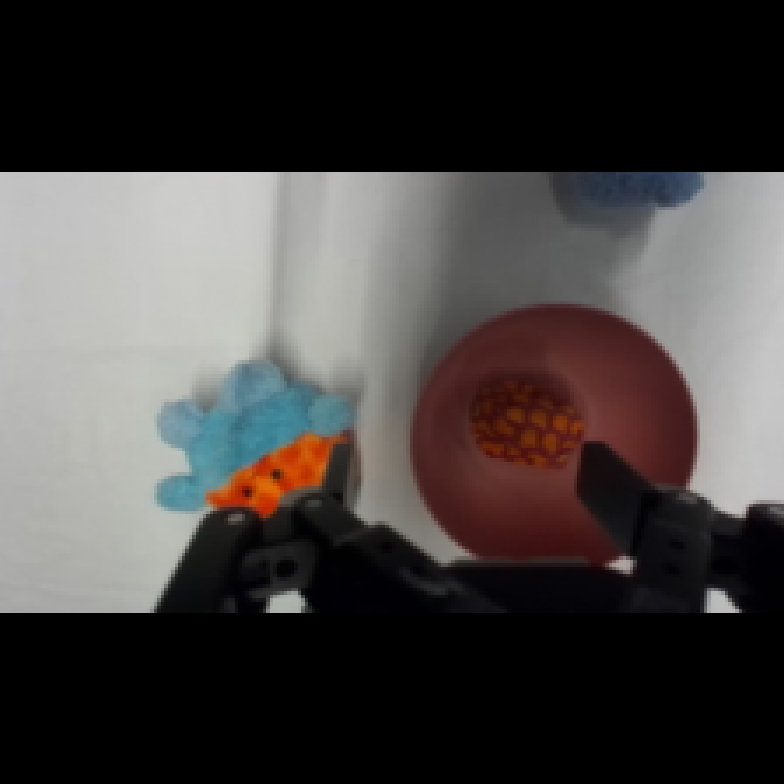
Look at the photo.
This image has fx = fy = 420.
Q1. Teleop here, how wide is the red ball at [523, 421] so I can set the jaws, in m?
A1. Around 0.078 meters, I'd say.

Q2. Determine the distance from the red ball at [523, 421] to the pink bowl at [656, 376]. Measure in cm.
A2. Close to 8.8 centimeters.

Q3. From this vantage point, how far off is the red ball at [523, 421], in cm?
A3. I'd say 30.7 centimeters.

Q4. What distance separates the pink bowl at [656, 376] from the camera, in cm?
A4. 26.9 centimeters from the camera.

